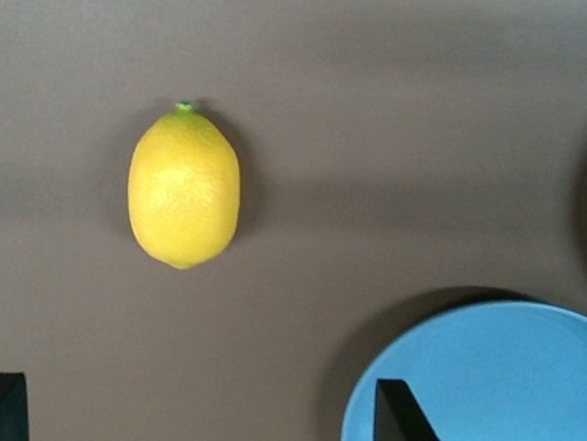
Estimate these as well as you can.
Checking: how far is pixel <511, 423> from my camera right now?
419 millimeters
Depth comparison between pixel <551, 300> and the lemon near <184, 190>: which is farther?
pixel <551, 300>
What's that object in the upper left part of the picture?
It's a yellow lemon with a green tip at its top end.
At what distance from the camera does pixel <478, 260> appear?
383 millimeters
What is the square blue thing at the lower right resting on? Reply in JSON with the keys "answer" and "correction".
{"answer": "a plain grey-brown surface", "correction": "the blue thing has a curved, round edge, not a square one"}
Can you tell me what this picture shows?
A lemon and part of a round blue plate-like object sit on a plain grey-brown surface, with dark gripper tips poking in at the bottom edge.
